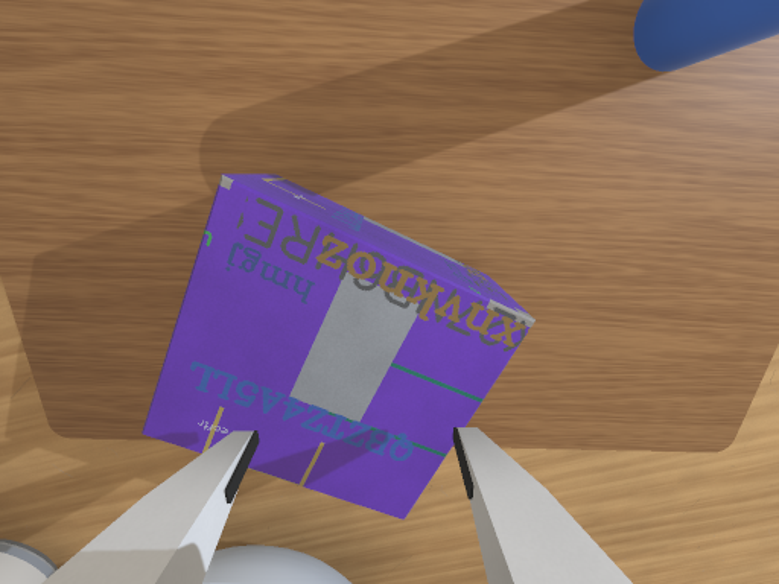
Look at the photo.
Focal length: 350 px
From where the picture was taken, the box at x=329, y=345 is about 10.8 cm away.
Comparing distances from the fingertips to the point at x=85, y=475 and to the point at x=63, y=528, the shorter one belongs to the point at x=85, y=475.
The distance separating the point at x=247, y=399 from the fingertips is 3.9 cm.
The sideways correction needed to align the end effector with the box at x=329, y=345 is 0.9 cm to the left.
